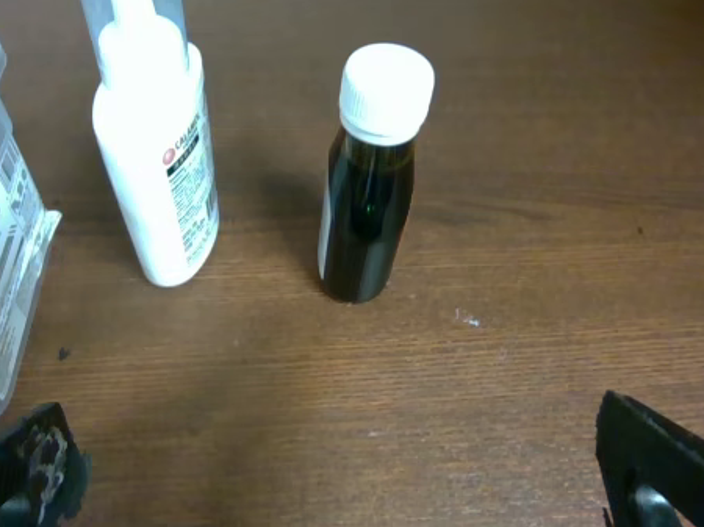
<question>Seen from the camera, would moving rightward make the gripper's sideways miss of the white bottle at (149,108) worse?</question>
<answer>yes</answer>
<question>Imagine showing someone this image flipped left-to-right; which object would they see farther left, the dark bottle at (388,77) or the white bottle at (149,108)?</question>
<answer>the dark bottle</answer>
